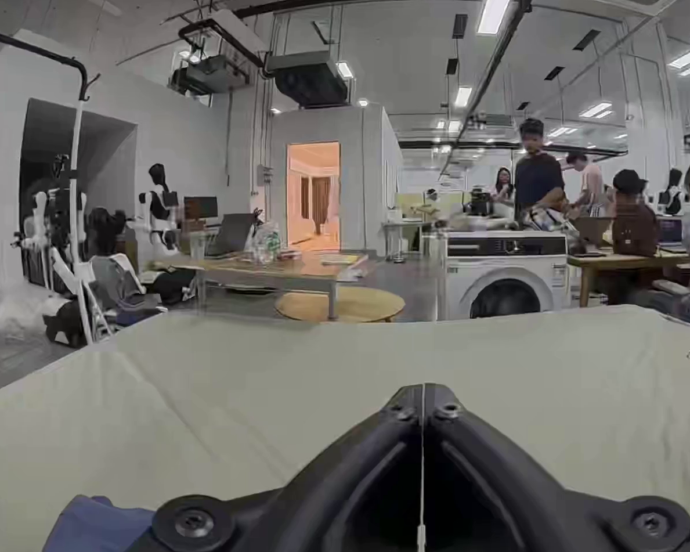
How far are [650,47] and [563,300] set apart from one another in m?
7.029

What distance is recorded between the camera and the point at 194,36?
4.087 meters

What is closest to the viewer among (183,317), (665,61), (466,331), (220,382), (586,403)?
(586,403)

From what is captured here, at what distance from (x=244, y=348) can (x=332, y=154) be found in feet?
19.674

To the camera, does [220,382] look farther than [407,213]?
No

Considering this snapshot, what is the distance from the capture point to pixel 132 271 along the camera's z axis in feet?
6.398

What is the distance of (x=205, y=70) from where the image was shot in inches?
179.21

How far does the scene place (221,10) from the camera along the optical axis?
293.4 centimetres

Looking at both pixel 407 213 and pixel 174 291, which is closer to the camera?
pixel 174 291

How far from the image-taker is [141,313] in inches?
70.02

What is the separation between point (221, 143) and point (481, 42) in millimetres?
6069

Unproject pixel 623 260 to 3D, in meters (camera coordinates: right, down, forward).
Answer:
(1.277, -0.042, 1.154)

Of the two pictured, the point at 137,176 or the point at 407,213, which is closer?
the point at 137,176

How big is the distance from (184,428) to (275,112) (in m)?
6.798

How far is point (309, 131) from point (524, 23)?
16.928ft

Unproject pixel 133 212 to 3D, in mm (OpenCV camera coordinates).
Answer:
(-3106, -802, 4202)

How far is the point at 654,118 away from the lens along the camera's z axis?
12.426 ft

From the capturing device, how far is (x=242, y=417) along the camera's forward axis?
598mm

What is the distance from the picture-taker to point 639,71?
3684 mm

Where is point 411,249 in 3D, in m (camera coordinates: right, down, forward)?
(1.379, -0.556, 6.812)

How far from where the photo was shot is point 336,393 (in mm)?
696

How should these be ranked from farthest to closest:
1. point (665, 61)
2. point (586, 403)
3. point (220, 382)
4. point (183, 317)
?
point (665, 61) → point (183, 317) → point (220, 382) → point (586, 403)

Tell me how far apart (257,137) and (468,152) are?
4983 millimetres
